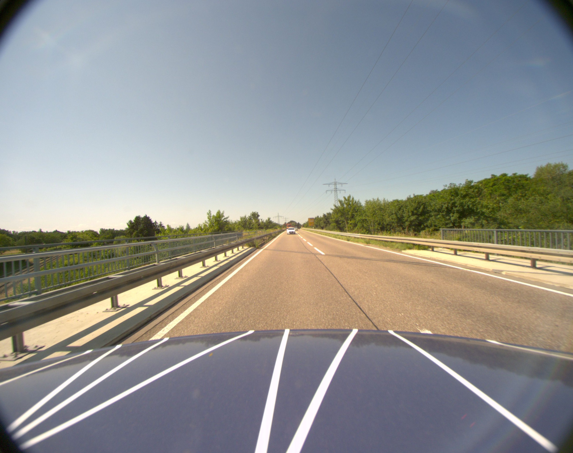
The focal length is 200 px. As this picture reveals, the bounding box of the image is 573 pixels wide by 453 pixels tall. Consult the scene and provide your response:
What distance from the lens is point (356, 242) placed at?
61.1ft

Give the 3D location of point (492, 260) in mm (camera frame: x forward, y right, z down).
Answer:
(7860, 7987, 1236)

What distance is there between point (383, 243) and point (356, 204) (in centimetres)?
2790

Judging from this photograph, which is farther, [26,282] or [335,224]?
[335,224]

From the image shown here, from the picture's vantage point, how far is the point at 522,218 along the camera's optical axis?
69.0 ft

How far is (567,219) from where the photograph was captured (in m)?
14.7

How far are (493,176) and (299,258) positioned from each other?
162 feet

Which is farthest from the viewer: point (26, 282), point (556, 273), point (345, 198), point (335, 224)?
point (335, 224)

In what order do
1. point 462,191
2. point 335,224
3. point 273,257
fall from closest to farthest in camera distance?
point 273,257 < point 462,191 < point 335,224

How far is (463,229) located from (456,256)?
36.6 feet

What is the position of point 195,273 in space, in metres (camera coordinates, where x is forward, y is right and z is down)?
(7.44, -3.41, 1.64)

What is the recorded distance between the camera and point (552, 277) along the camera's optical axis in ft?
18.1

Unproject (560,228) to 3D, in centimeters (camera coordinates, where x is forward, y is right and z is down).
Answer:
(1474, 1999, -4)

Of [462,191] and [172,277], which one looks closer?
[172,277]

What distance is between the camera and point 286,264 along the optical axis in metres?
9.36

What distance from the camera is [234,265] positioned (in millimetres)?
8764

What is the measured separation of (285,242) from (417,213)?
1892cm

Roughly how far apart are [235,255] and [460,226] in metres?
18.1

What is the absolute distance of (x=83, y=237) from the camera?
229 feet

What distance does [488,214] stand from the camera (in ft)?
46.9

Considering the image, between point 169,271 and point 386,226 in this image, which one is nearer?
point 169,271

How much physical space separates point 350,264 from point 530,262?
5199 mm

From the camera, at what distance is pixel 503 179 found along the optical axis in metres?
34.3
